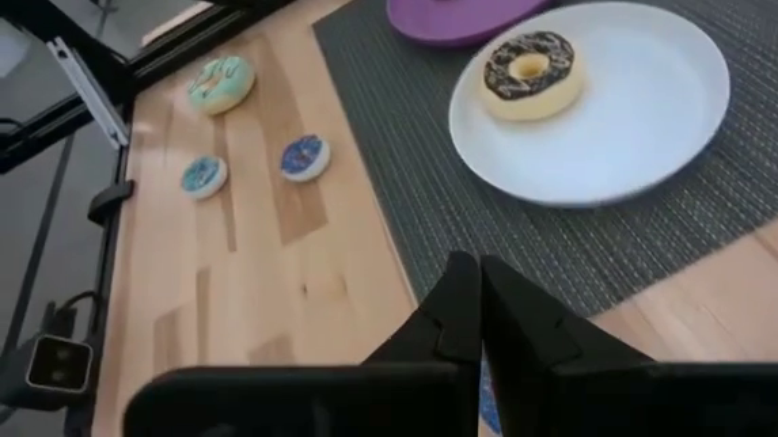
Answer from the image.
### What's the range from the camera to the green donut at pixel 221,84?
50.6 cm, roughly.

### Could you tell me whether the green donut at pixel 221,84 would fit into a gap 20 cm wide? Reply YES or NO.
YES

